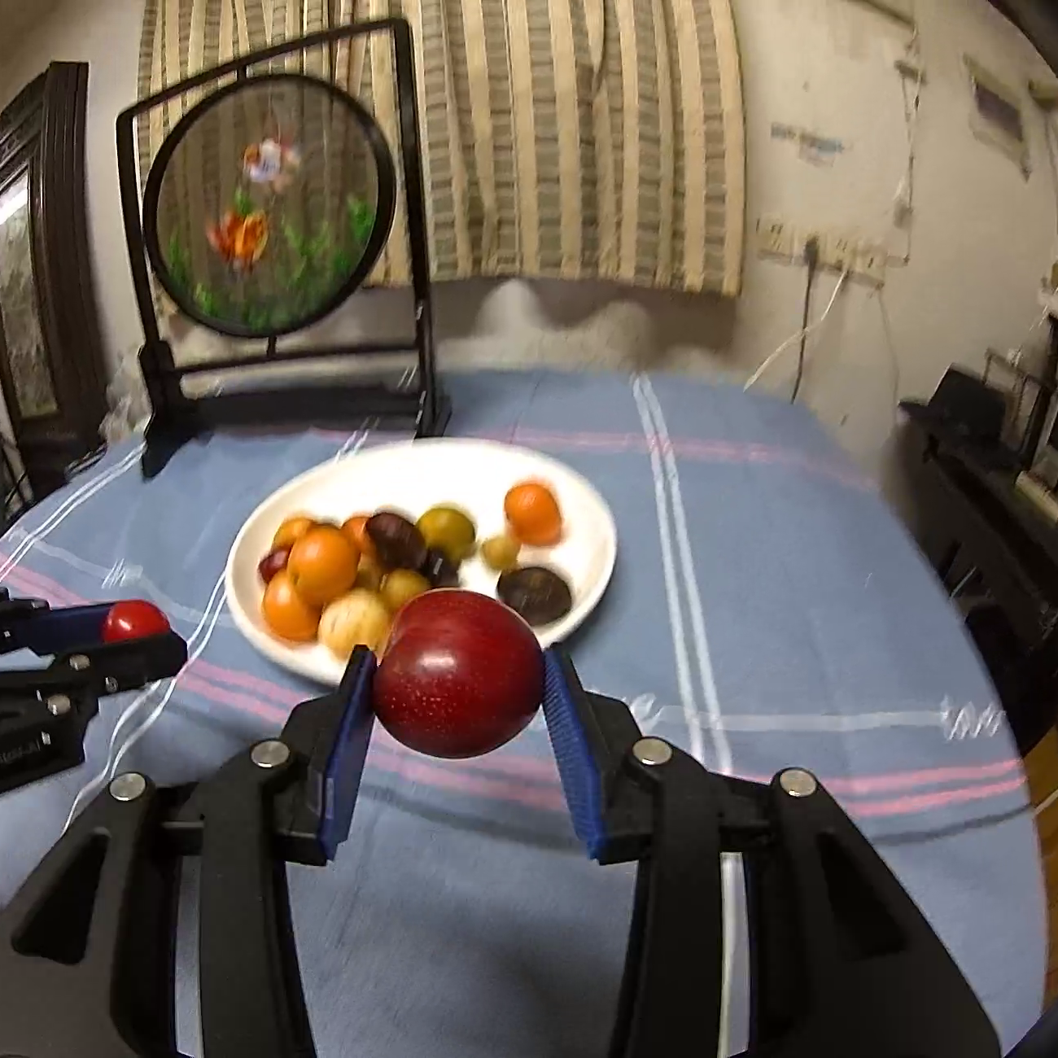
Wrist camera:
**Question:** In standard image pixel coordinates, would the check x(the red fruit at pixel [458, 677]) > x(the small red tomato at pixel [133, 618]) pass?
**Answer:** yes

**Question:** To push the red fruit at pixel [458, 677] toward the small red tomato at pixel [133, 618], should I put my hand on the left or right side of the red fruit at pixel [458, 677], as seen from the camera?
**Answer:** right

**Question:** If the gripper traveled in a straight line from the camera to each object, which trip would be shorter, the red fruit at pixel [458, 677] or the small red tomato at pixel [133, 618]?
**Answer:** the red fruit

